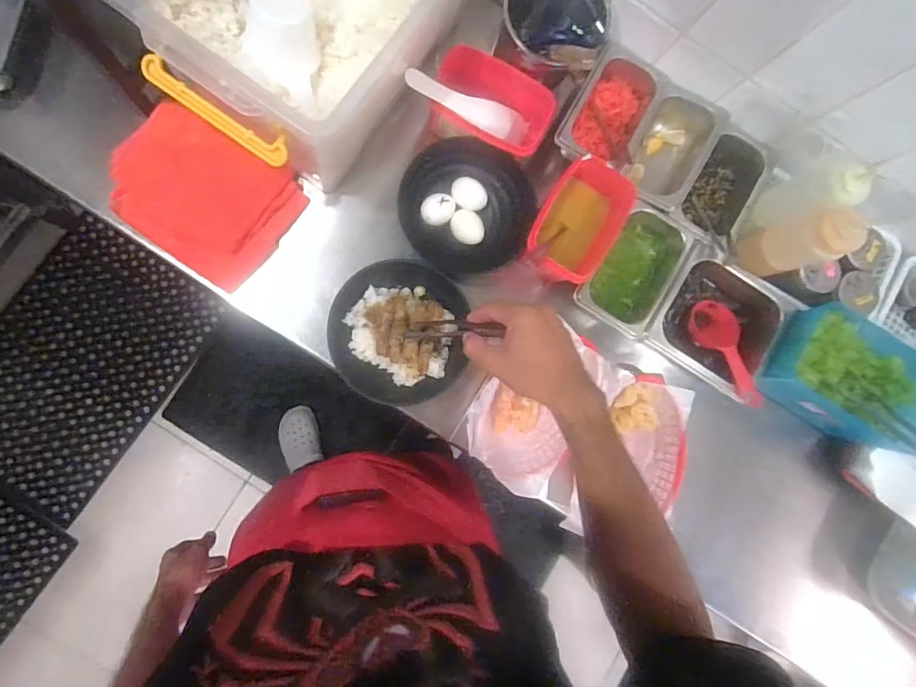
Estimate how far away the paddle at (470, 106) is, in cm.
66.8
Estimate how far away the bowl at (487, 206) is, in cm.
68.5
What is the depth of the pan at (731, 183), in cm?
71.5
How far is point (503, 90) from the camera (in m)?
0.644
